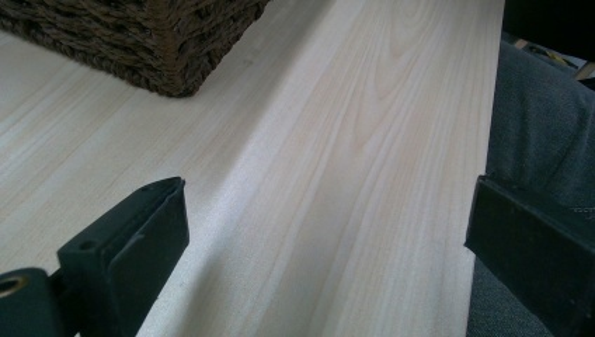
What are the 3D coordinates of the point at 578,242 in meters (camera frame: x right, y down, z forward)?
(0.057, 0.015, 0.061)

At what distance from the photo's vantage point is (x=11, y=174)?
0.424 ft

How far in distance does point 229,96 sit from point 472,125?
5.80 inches

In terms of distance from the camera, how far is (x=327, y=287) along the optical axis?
128 millimetres

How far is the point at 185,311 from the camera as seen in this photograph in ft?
0.379

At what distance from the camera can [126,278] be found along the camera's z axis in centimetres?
6.3

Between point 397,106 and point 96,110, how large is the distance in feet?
0.542

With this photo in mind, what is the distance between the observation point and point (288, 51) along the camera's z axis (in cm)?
19.2

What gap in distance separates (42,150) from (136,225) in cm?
10.7

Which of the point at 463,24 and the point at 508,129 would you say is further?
the point at 508,129

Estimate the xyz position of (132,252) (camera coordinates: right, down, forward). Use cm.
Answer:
(-3.5, 1.8, 6.4)

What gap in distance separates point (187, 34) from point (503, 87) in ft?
1.048

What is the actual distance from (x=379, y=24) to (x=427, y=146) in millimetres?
105

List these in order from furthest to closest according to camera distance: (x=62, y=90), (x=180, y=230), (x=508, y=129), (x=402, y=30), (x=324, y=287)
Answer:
(x=508, y=129) > (x=402, y=30) > (x=62, y=90) > (x=324, y=287) > (x=180, y=230)

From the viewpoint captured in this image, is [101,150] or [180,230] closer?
[180,230]

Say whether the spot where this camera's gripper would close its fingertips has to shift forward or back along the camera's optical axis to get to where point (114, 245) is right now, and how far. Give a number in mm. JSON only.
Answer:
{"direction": "back", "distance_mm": 54}

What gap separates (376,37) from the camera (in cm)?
21.4

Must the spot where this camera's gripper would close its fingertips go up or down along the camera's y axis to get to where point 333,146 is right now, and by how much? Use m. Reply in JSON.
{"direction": "up", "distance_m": 0.019}

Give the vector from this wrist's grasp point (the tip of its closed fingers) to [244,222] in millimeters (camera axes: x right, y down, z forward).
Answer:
(-33, 16, 22)

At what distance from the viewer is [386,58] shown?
0.204 meters

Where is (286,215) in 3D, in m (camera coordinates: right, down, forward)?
(-0.005, 0.021, 0.140)

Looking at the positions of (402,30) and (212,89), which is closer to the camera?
(212,89)

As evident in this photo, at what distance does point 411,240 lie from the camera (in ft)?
0.475

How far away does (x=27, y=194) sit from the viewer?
0.414 ft

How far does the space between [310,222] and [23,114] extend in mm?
146

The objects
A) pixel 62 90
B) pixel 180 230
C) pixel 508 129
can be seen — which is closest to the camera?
pixel 180 230

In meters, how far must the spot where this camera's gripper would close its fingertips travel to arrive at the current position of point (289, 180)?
0.038
